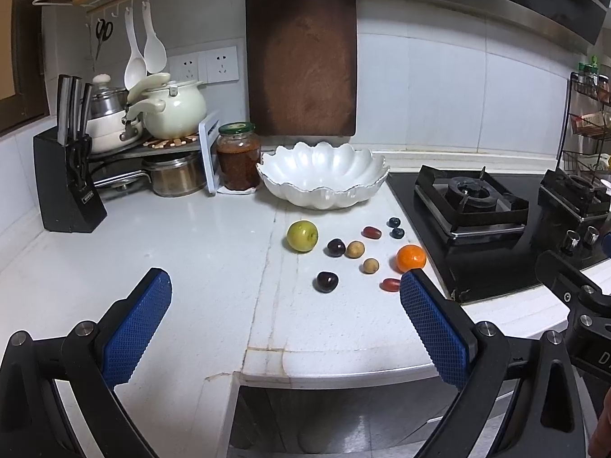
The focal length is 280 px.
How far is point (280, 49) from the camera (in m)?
0.60
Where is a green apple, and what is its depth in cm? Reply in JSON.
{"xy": [302, 236], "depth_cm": 40.7}
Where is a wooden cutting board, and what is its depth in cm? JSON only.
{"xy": [301, 61], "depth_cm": 60.6}
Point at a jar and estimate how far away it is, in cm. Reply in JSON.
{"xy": [238, 156], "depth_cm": 58.6}
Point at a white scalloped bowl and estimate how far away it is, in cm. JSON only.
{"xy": [323, 173], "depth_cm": 67.8}
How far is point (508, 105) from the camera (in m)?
0.61
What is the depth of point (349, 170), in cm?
66.7
